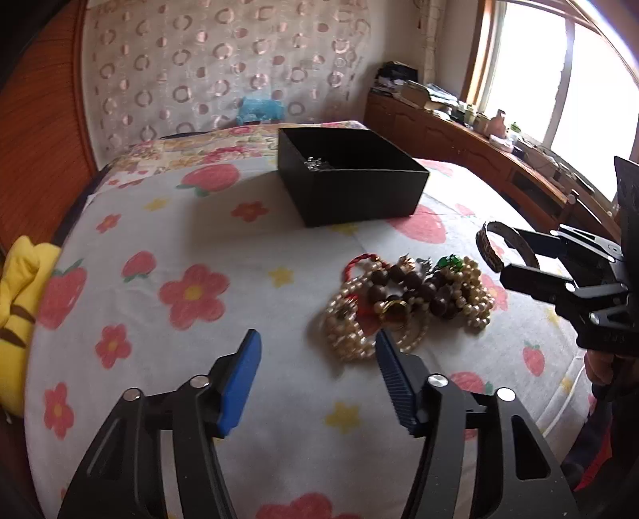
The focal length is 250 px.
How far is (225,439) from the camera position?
0.334 ft

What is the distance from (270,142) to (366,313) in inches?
45.77

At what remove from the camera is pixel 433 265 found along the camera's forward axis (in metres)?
0.21

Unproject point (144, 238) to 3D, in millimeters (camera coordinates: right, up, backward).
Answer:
(-166, 31, -190)

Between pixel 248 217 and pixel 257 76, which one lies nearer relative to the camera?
pixel 248 217

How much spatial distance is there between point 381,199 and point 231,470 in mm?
239

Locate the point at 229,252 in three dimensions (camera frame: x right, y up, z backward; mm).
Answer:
(-73, 16, -190)

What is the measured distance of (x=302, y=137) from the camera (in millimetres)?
264

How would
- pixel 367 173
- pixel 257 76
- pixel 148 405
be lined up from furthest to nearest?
1. pixel 257 76
2. pixel 367 173
3. pixel 148 405

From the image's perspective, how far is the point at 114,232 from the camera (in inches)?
7.57

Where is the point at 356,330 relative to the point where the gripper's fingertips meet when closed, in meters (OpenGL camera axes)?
(0.024, -0.002, -0.018)

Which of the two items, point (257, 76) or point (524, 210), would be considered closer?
point (524, 210)

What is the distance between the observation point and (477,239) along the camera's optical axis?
0.469ft

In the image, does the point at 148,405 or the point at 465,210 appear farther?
the point at 465,210

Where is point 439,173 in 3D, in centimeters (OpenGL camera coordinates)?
(21.0, 17.0, -36.5)

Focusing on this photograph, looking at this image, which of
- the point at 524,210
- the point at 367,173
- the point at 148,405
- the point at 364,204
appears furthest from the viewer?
the point at 524,210

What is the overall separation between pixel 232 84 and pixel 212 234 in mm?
1960

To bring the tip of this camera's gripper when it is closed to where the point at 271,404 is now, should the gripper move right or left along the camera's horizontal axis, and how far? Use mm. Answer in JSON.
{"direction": "left", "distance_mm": 26}

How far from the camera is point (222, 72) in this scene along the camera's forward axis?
4.262 feet

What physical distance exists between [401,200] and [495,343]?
0.530ft

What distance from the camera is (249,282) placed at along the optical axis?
17.3 centimetres

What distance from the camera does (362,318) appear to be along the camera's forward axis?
0.16 metres

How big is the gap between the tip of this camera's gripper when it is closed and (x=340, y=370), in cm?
2.8

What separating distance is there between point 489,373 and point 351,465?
0.394 feet

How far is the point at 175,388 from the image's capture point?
11.5cm

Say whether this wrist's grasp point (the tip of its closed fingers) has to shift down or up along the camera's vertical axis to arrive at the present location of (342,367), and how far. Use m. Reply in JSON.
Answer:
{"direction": "down", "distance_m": 0.023}

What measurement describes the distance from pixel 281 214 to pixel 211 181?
0.370ft
